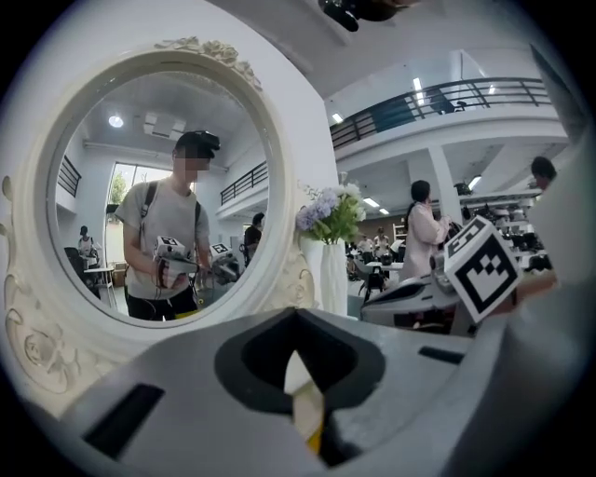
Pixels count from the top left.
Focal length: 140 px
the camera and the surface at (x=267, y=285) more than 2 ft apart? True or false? False
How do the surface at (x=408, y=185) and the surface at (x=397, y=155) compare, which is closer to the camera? The surface at (x=397, y=155)
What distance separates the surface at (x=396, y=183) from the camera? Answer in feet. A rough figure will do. 10 ft
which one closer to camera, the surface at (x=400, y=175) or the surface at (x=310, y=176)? The surface at (x=310, y=176)
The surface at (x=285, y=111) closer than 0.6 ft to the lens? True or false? False
